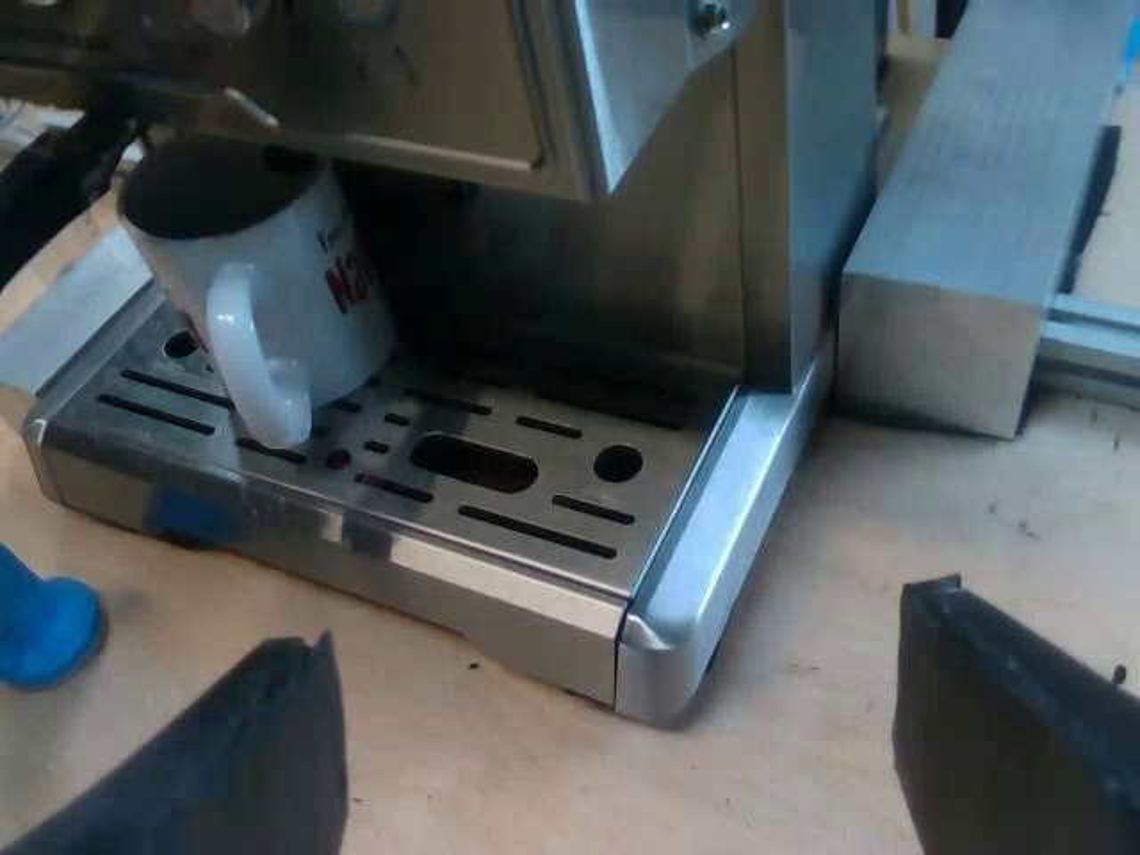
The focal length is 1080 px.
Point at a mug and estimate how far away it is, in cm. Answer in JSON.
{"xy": [268, 294], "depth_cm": 41.2}
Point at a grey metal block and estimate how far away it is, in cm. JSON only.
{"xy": [971, 232], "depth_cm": 44.2}
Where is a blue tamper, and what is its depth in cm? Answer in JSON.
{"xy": [36, 624], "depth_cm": 45.5}
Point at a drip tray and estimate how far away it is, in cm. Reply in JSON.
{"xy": [517, 535], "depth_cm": 40.9}
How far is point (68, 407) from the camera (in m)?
0.488
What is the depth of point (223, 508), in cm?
44.9
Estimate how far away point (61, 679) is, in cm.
45.8
